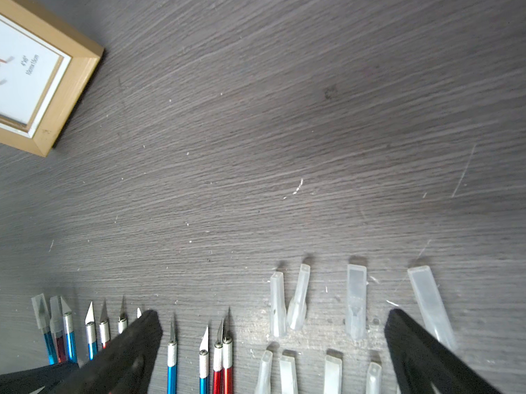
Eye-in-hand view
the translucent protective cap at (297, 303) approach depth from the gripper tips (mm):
52
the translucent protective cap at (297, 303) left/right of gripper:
right
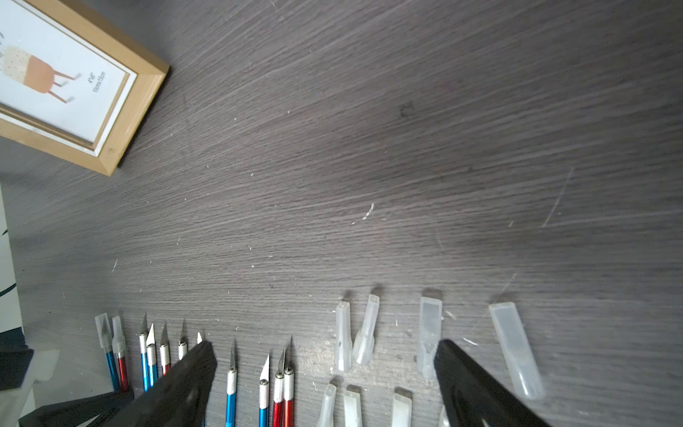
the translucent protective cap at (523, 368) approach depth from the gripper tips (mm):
16
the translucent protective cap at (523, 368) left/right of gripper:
right
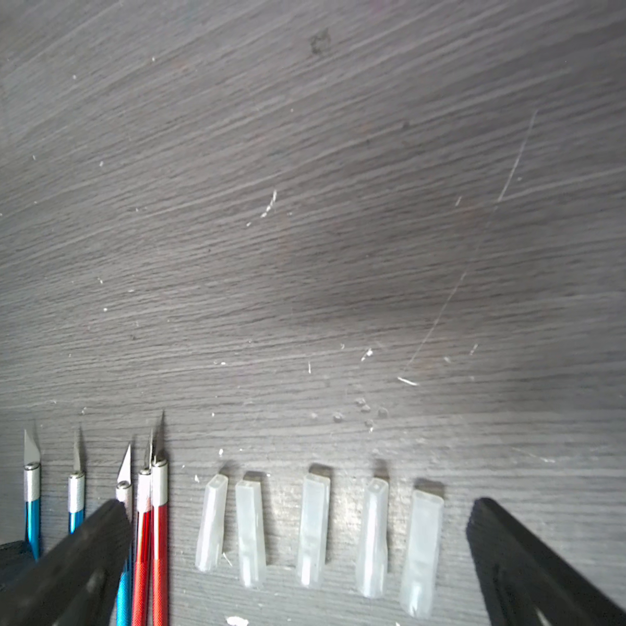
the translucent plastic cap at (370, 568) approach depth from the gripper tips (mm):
23
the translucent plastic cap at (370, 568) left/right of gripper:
right
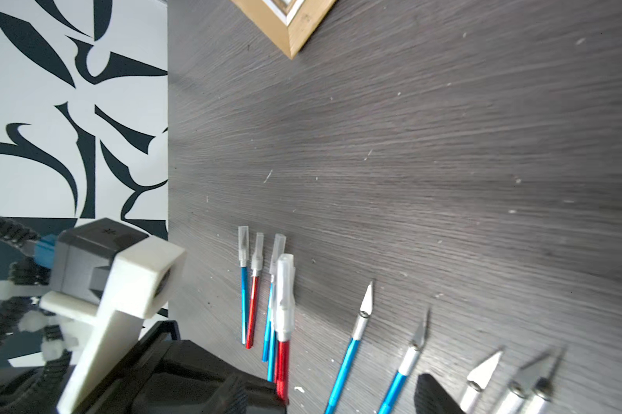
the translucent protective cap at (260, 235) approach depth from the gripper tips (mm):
205
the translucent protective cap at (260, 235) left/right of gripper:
left
